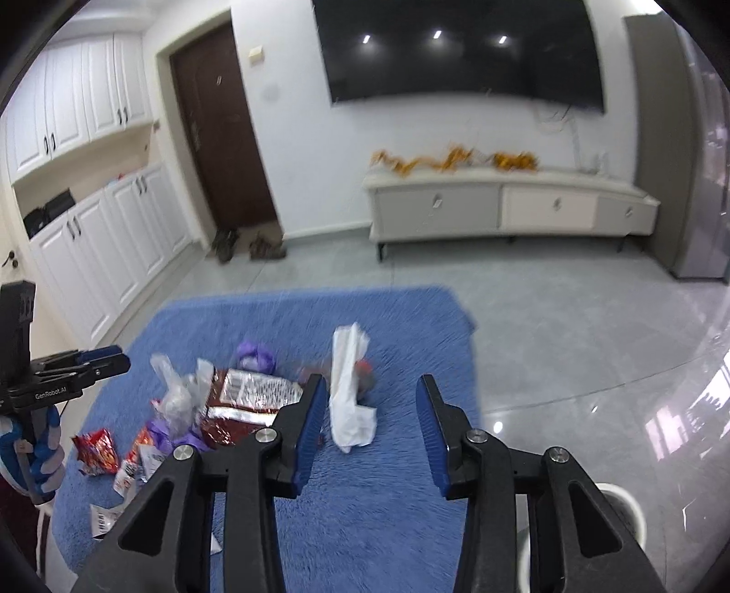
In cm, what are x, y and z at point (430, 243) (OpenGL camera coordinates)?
(32.5, 37.0, -148.9)

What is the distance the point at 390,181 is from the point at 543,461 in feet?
4.130

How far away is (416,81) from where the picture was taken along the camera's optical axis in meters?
0.991

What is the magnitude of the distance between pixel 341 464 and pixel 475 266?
1.208 meters

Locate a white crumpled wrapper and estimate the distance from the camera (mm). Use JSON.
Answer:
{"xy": [349, 402], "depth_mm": 232}

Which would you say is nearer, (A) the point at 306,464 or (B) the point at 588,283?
(A) the point at 306,464

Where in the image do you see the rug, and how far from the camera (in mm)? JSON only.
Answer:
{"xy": [365, 525], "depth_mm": 174}

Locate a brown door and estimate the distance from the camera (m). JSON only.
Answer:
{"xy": [223, 128], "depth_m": 1.725}

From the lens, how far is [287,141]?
129.2cm

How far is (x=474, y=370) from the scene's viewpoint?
0.279 metres

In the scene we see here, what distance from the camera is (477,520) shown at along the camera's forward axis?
0.049 meters

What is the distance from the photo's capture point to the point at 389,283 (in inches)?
49.16

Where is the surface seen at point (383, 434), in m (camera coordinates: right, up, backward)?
(0.011, -0.112, -0.238)

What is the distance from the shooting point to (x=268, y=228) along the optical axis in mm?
2149

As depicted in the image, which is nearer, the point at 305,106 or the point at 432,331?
the point at 432,331

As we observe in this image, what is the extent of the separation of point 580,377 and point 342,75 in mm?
1577

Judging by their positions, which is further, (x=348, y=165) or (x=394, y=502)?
(x=348, y=165)

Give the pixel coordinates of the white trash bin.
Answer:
[634, 511]

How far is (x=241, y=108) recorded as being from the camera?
161.9 centimetres

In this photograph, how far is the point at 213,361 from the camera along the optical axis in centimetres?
34.0

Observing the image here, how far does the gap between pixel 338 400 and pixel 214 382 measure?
131 mm

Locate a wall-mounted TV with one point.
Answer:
(461, 50)
